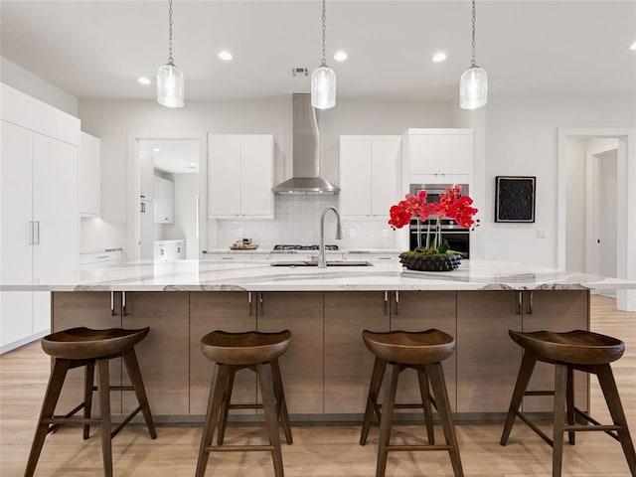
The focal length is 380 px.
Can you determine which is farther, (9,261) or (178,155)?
(178,155)

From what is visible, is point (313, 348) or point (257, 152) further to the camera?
point (257, 152)

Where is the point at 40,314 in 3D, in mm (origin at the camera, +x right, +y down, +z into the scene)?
(-2807, 768, 3859)

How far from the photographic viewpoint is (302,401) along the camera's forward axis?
86.0 inches

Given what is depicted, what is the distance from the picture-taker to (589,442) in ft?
6.76

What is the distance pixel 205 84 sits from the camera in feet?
15.2

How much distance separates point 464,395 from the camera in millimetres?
2205

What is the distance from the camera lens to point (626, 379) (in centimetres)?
292

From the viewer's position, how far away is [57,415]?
215 centimetres

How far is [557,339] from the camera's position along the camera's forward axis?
194 cm

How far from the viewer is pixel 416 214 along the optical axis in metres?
2.38

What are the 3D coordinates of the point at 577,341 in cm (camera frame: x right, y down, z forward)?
(130, 51, 191)

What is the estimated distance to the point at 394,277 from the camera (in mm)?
2086

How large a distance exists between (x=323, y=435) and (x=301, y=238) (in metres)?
3.35

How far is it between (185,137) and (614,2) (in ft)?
15.3

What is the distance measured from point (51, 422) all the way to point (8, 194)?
8.57ft

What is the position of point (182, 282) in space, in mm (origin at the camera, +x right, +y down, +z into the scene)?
(-660, 215, 1859)

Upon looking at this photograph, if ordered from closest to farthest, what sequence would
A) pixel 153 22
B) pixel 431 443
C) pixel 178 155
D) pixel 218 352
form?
pixel 218 352, pixel 431 443, pixel 153 22, pixel 178 155

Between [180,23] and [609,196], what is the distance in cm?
697

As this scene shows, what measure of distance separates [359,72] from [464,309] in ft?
10.2

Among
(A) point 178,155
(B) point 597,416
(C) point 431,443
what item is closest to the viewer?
(C) point 431,443

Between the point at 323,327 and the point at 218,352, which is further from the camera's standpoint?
the point at 323,327

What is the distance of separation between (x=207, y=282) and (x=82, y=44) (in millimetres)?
3277
